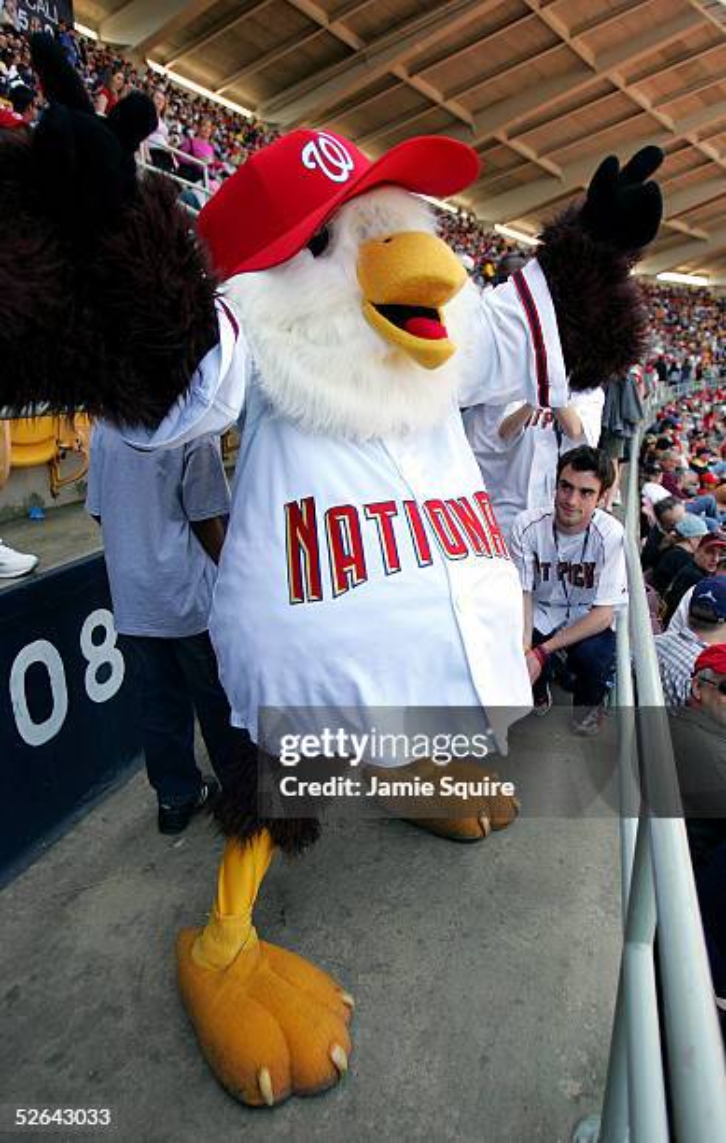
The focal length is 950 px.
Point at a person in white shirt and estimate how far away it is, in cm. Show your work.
Location: (573, 583)
Opposite edges: (573, 449), (573, 729)
Size in pixels = 729 - 449 = 280 px
True size ~ 111.5 cm
Depth = focal length * true size / size in pixels = 950 * 111.5 / 280 = 378.3 cm
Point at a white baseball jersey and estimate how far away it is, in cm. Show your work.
Location: (370, 540)
Opposite edges: (254, 738), (530, 264)
Size in pixels = sqrt((530 - 254)**2 + (738 - 264)**2) = 548 px
True size ~ 114.2 cm
Depth = focal length * true size / size in pixels = 950 * 114.2 / 548 = 198.0 cm
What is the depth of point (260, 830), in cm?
226.3
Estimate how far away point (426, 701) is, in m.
1.977
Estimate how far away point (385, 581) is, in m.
1.951
